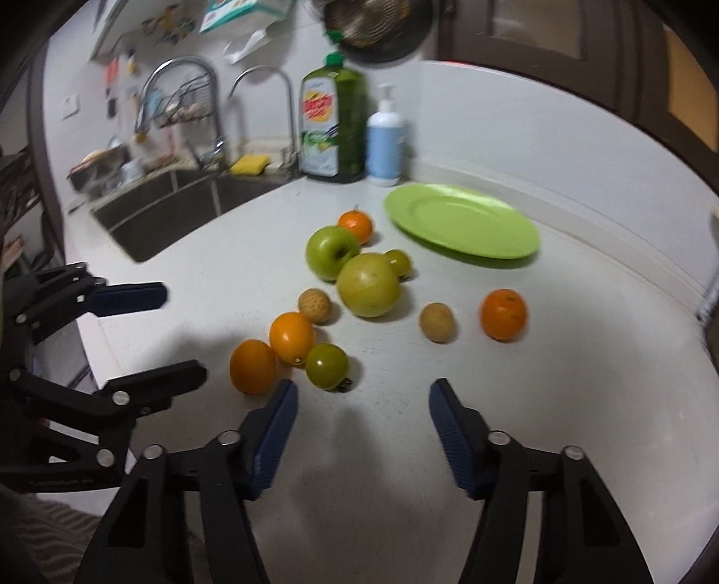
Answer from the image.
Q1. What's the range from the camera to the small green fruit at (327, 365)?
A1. Somewhere near 16.3cm.

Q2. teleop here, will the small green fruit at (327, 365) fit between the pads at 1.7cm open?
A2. no

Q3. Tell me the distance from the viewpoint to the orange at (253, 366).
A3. Maybe 15.6cm.

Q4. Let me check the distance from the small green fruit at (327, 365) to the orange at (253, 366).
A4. Somewhere around 4.6cm.

